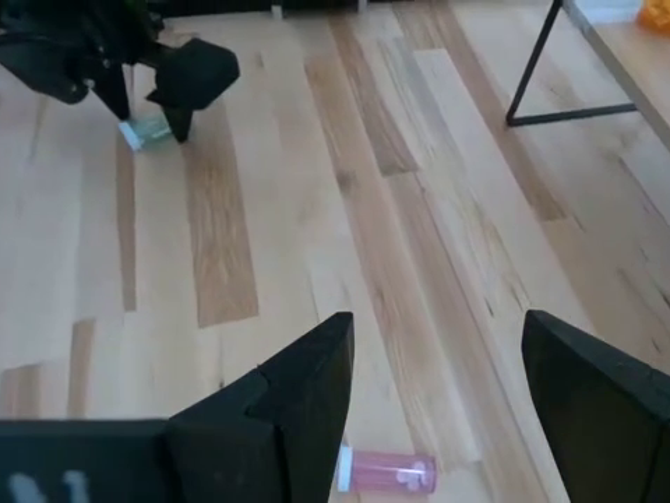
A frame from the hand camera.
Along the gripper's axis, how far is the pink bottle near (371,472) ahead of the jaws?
13.1 cm

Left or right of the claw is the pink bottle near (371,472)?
Left

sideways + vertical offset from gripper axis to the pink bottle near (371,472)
Left: 2.9 cm / down: 18.4 cm

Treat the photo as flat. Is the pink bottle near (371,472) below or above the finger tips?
Below

